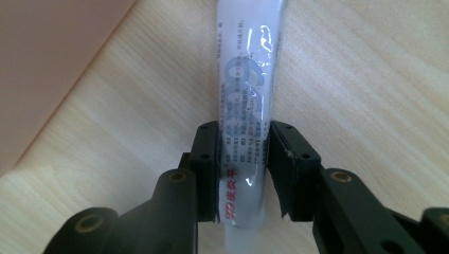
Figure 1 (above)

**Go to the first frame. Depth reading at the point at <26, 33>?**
8.7 cm

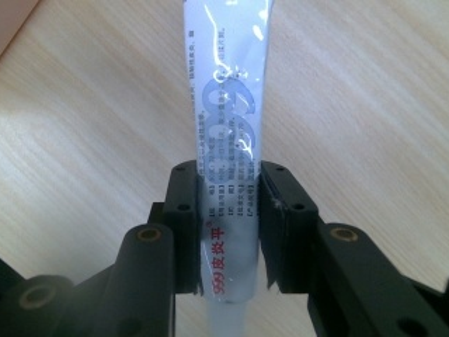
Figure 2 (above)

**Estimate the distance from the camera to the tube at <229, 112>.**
8.9 cm

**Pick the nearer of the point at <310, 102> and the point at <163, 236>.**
the point at <163, 236>

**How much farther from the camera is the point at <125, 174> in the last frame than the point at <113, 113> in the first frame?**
3.6 cm

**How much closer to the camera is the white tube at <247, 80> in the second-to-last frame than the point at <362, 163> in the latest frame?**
6.3 cm

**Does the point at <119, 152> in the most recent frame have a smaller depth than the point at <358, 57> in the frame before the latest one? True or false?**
false

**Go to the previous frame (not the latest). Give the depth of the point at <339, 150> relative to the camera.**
10.6 cm

